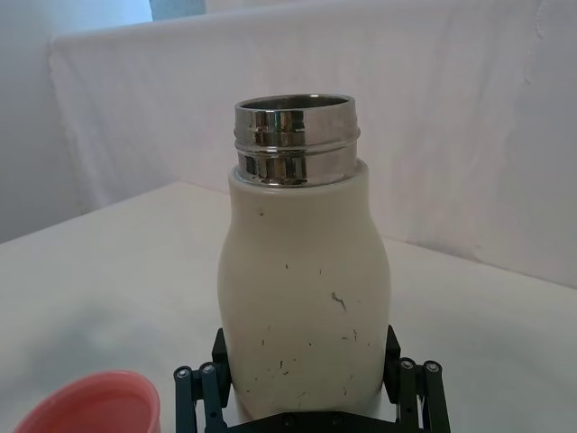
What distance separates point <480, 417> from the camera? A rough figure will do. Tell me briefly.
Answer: Estimated at 0.25 m.
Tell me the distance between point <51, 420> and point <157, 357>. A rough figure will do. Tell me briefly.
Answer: Somewhere around 0.14 m.
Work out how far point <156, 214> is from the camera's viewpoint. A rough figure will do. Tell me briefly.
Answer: It's about 0.61 m away.
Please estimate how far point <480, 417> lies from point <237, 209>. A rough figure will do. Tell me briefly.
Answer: Around 0.25 m.
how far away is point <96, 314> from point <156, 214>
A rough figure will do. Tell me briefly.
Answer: Just about 0.27 m.
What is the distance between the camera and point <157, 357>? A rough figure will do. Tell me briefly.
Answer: Roughly 0.32 m.
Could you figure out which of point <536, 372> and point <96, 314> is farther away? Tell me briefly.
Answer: It's point <96, 314>.
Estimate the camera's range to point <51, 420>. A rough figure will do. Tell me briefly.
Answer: Approximately 0.18 m.
